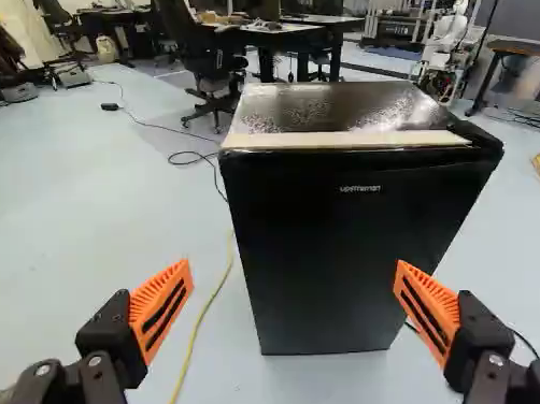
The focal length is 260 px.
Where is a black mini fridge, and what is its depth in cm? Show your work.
Pixel: (337, 235)
Edges: (232, 220), (467, 215)
Size in the image = sqrt((467 - 232)**2 + (220 - 215)**2) = 235 px
Actual size ~ 46.0 cm
Depth = focal length * actual size / size in the image = 260 * 46.0 / 235 = 50.9 cm
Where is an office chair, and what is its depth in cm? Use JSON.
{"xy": [213, 63], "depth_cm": 204.3}
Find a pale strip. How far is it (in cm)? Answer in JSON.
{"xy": [342, 140], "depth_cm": 44.6}
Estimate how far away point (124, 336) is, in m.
0.11
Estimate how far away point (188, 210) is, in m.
1.57
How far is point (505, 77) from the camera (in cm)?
272.7
